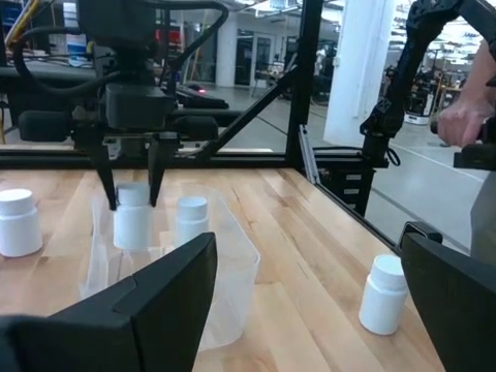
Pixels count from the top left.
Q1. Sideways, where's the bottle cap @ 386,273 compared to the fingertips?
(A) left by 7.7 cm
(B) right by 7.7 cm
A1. (B)

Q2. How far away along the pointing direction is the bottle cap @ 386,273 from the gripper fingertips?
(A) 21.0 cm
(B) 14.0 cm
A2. (B)

